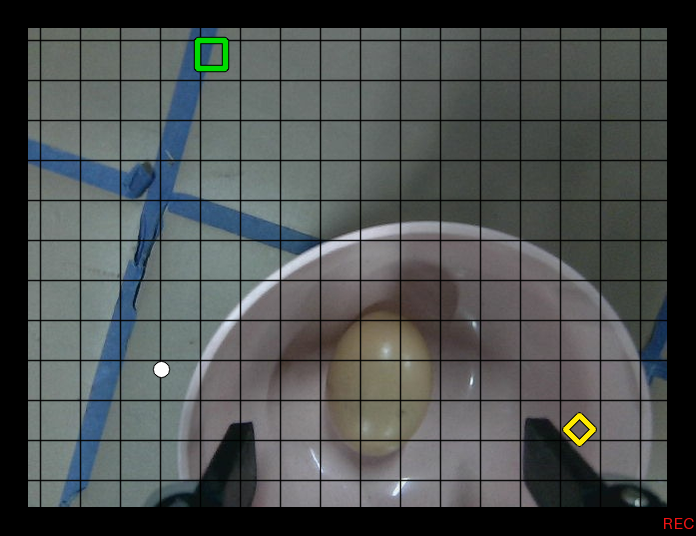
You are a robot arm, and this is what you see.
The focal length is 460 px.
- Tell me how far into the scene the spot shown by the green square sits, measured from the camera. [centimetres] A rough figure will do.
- 18 centimeters.
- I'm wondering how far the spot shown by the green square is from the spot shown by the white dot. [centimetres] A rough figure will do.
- 13 centimeters.
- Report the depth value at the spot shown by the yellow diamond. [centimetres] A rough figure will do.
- 17 centimeters.
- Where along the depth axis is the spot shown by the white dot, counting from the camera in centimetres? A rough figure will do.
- 20 centimeters.
